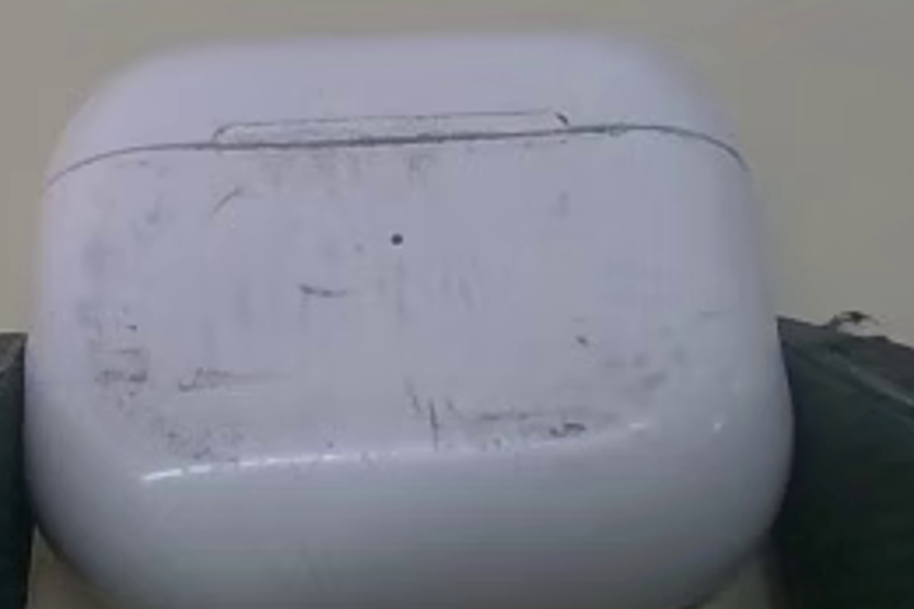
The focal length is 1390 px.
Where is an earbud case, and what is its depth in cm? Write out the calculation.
Pixel: (404, 344)
Endpoints: (30, 347), (776, 327)
Apparent size = √((776 − 30)² + (347 − 327)²) = 746 px
Physical size ≈ 4.9 cm
Depth = focal length × physical size / apparent size = 1390 × 4.9 / 746 = 9.1 cm
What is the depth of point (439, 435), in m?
0.08
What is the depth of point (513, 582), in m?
0.09
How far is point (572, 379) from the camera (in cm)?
8.5
